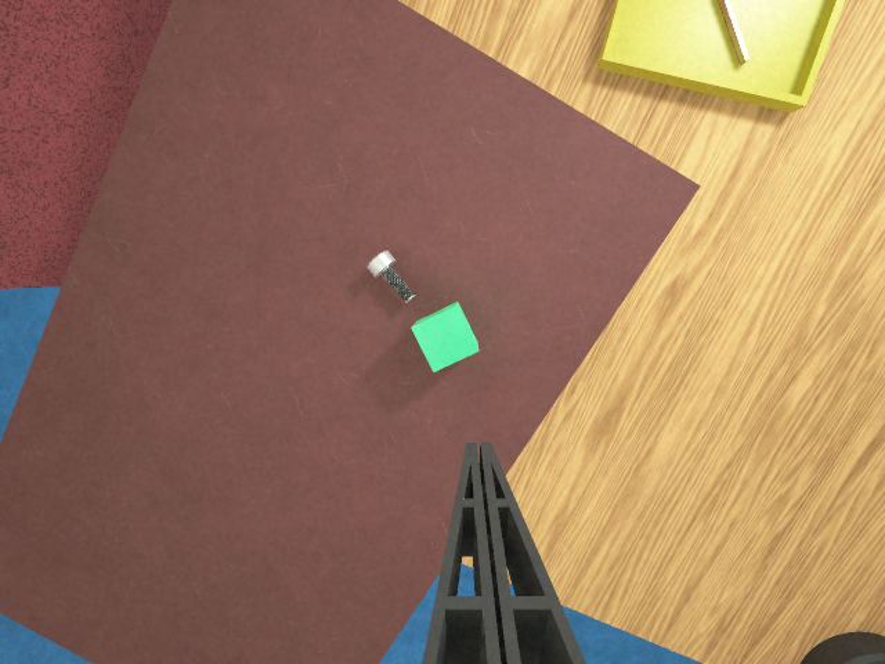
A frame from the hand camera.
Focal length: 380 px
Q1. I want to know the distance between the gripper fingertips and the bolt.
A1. about 17.4 cm

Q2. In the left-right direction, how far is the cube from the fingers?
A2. left by 1.0 cm

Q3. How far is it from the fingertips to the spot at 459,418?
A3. about 17.4 cm

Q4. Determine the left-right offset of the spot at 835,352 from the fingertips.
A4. right by 26.7 cm

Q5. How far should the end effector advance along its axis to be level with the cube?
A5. about 13.2 cm

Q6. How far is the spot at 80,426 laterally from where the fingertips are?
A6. left by 31.1 cm

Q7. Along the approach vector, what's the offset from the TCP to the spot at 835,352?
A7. about 14.6 cm

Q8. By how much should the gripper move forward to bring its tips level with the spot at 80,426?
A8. about 15.0 cm

